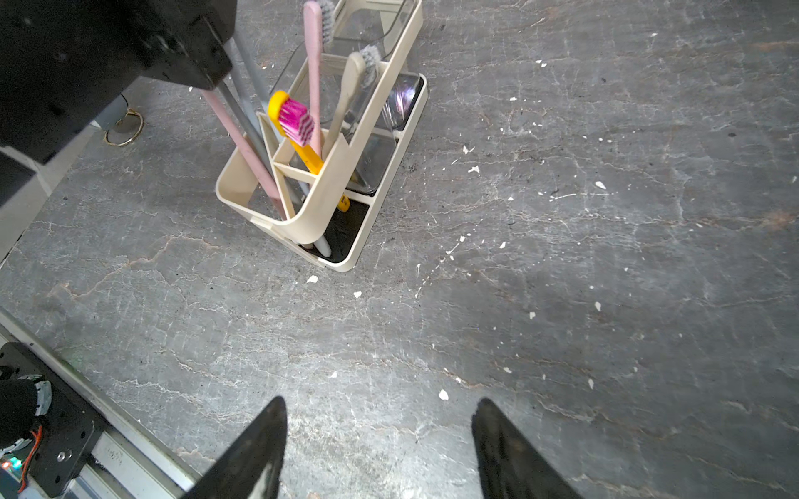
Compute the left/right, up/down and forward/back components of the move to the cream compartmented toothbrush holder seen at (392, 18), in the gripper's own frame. 0.5 cm right, then 15.4 cm up, then 27.0 cm forward
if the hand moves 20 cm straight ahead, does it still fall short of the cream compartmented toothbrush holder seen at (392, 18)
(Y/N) Y
